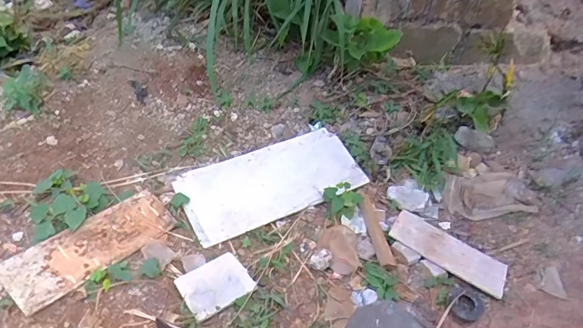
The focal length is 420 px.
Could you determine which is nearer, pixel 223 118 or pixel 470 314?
pixel 470 314

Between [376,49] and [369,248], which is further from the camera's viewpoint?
[376,49]

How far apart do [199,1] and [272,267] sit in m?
0.96

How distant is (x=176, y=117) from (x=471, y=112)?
3.416 feet

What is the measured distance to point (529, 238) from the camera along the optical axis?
1.23 metres

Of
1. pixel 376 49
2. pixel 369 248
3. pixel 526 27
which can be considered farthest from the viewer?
pixel 526 27

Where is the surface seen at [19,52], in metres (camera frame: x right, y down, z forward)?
(-0.927, -0.381, 1.427)

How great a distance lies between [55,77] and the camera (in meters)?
1.26

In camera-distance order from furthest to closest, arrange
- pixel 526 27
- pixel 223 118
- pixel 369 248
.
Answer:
1. pixel 526 27
2. pixel 223 118
3. pixel 369 248

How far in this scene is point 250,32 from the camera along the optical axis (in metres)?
1.48

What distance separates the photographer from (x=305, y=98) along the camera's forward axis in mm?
1426

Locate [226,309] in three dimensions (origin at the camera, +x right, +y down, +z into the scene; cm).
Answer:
(-14.6, 32.8, 94.4)

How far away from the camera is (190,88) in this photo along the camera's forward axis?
136.3cm

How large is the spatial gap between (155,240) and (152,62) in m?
0.64

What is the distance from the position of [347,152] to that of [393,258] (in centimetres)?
37.1

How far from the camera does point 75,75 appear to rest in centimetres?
129.0

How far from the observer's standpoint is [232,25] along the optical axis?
141.1cm

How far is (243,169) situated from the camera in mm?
1210

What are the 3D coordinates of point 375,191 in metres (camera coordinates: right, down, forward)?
(0.261, 0.085, 1.304)

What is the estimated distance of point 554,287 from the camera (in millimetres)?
1105

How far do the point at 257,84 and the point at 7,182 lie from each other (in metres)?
0.78

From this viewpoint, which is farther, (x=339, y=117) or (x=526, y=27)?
(x=526, y=27)

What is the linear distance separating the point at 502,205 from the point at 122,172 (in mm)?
1134
